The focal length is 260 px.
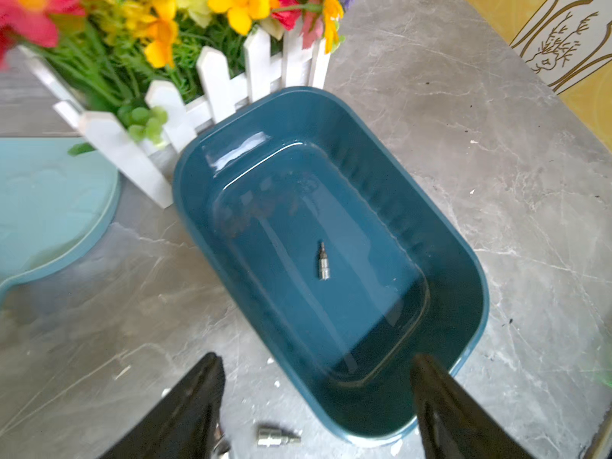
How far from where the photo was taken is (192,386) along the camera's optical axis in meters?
0.079

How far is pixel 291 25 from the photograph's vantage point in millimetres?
148

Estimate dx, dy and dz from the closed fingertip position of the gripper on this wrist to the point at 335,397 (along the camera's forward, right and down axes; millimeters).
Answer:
(115, 21, 80)

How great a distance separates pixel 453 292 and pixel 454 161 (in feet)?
0.540

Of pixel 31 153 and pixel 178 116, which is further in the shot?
pixel 31 153

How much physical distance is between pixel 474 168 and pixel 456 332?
0.673ft

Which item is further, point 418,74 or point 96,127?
point 418,74

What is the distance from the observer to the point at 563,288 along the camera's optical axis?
28.5 cm

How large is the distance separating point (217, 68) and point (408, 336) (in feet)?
0.839

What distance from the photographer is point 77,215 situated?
0.763 feet

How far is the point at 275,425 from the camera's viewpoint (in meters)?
0.214

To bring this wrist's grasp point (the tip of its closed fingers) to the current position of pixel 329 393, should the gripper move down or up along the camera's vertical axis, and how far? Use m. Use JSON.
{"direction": "down", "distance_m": 0.077}

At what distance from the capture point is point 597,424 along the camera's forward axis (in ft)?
0.821

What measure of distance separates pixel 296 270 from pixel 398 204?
0.113 metres

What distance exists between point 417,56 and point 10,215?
47.9 cm

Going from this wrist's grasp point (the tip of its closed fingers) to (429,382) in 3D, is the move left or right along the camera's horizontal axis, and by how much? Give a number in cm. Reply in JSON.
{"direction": "right", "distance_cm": 3.6}

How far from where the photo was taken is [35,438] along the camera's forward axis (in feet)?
0.636

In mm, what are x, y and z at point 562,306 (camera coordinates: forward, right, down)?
(279, 286, 81)

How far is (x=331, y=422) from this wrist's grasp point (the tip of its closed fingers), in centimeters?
9.2

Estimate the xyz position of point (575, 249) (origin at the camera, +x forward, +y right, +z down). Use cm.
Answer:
(30.1, 32.8, 2.3)

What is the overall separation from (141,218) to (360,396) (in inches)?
9.61

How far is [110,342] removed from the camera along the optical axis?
21.5 cm

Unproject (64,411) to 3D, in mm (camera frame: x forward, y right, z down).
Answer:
(200, -180, 127)

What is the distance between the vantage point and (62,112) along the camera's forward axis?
0.444ft

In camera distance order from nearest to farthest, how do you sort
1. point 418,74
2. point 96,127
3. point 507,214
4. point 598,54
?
point 96,127
point 507,214
point 418,74
point 598,54

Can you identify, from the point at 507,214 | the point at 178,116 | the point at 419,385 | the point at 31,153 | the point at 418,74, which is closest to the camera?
the point at 419,385

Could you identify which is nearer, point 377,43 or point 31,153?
point 31,153
